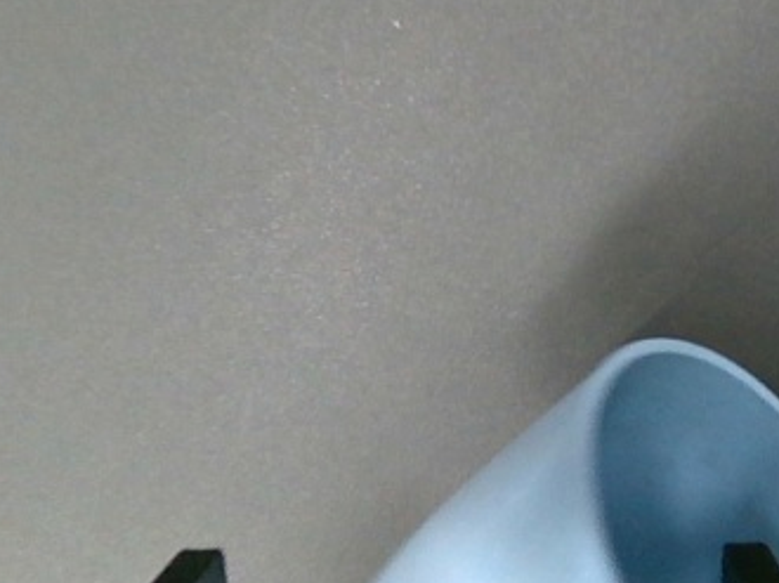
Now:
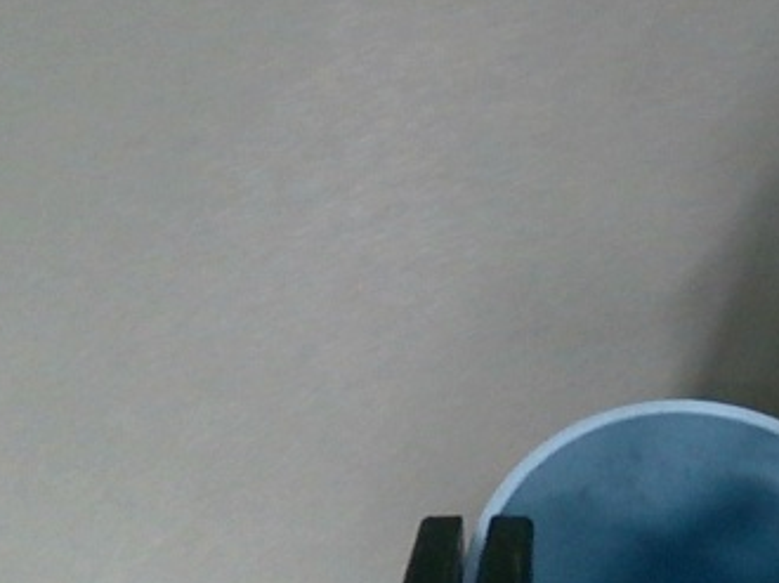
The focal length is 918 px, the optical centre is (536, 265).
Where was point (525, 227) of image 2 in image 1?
[443, 278]
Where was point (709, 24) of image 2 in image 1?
[640, 84]
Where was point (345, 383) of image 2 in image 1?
[254, 423]
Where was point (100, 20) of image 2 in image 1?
[17, 30]
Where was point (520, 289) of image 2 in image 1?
[436, 341]
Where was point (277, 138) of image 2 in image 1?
[194, 166]
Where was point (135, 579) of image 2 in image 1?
out of view
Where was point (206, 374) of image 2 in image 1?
[112, 402]
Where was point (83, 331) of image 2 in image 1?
out of view
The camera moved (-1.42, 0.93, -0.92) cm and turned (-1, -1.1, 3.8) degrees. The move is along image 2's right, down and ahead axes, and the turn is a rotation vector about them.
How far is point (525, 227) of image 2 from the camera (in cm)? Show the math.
In image 1: (443, 278)
Lens distortion: small
With the camera's turn undone = (443, 278) rotated by (1, 1.1, -3.8) degrees = (461, 268)
Parallax in x = 461 − 525 = -64 px
Pixels from centre = 461 − 536 = -75 px
Depth = (focal length × move right − pixels from centre × move ahead) / parallax = (918 × (-1.42) − (-75) × (-0.92)) / (-64) = (-1303.56 − 69) / (-64) = -1372.56 / (-64) = 21.4 cm
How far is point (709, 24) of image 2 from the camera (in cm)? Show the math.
In image 1: (640, 84)
Lens distortion: small
With the camera's turn undone = (640, 84) rotated by (1, 1.1, -3.8) degrees = (645, 60)
Parallax in x = 645 − 709 = -64 px
Pixels from centre = 645 − 536 = 109 px
Depth = (focal length × move right − pixels from centre × move ahead) / parallax = (918 × (-1.42) − 109 × (-0.92)) / (-64) = (-1303.56 − (-100.28)) / (-64) = -1203.28 / (-64) = 18.8 cm
